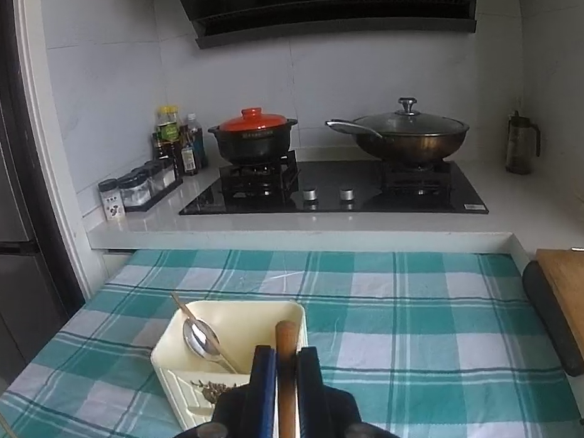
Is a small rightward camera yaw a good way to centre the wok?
Yes
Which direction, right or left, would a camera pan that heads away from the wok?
Left
